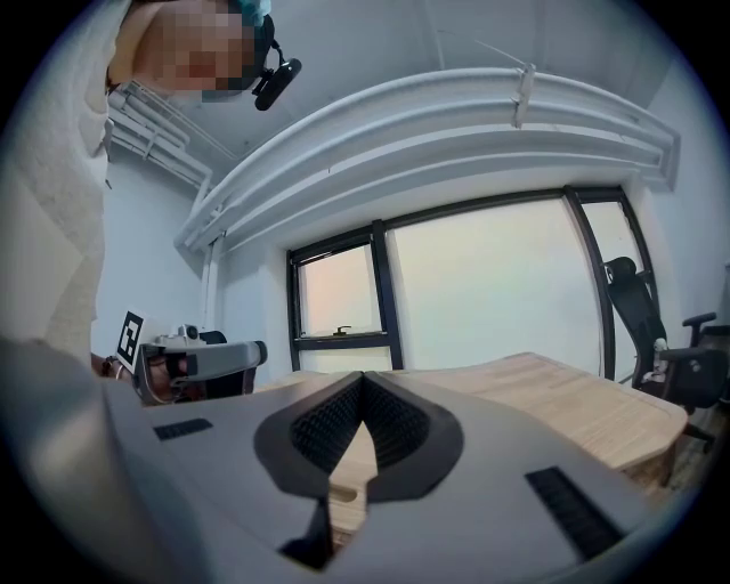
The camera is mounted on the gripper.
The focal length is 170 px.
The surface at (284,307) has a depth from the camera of 1.44 m.
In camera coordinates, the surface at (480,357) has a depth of 0.98 m.
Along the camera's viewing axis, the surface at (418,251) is 1.25 m out.
